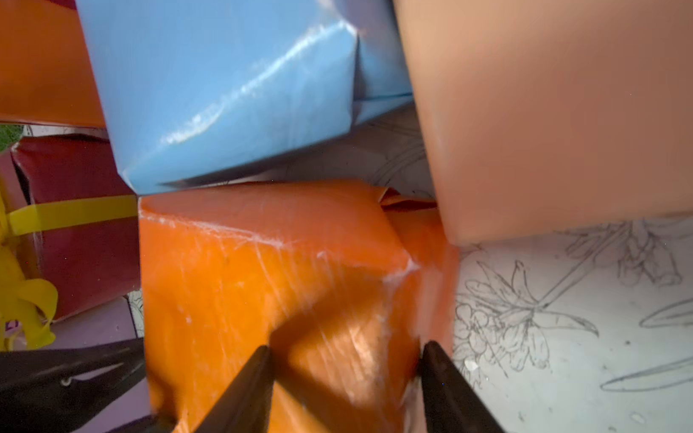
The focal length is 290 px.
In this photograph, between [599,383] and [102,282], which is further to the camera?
[102,282]

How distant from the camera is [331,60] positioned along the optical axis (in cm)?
7.6

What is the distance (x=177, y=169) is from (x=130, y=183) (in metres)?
0.03

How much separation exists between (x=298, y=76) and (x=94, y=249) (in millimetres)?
271

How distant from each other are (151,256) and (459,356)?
0.497 ft

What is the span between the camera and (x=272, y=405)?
0.10 m

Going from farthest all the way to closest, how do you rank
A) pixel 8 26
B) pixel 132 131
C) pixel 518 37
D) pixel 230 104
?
pixel 8 26
pixel 132 131
pixel 230 104
pixel 518 37

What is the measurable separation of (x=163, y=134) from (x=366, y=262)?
0.303 feet

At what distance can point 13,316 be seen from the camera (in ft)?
0.73

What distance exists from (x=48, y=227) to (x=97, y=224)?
1.20 inches

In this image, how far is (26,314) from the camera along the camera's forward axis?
226mm

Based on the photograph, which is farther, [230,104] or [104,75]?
[104,75]

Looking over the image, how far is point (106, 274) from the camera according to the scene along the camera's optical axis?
0.837 ft

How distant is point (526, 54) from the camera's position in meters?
0.06

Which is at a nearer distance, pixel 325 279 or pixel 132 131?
pixel 325 279

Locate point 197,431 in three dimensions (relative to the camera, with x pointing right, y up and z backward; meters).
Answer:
(-0.033, -0.044, -0.065)

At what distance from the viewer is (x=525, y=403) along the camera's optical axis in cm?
13.5

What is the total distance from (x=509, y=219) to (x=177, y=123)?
11.2 centimetres

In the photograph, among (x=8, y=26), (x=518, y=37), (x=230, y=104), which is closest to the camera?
(x=518, y=37)

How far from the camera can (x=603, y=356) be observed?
4.62 inches

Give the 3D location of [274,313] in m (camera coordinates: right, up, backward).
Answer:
(-0.022, -0.028, -0.091)

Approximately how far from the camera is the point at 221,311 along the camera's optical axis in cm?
10.5

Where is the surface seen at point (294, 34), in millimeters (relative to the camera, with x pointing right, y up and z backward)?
(-14, 44, -72)
